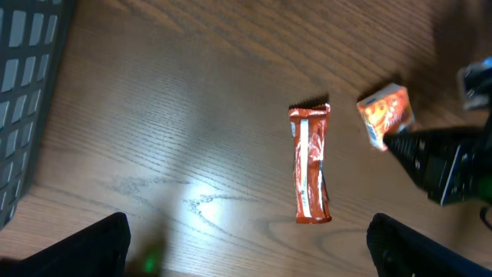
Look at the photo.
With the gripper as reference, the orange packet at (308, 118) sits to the right.
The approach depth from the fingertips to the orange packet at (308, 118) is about 224mm.
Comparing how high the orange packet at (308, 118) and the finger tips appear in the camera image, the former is higher.
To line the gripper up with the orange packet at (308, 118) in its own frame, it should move 77mm right and 44mm down.
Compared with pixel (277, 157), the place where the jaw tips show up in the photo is lower.
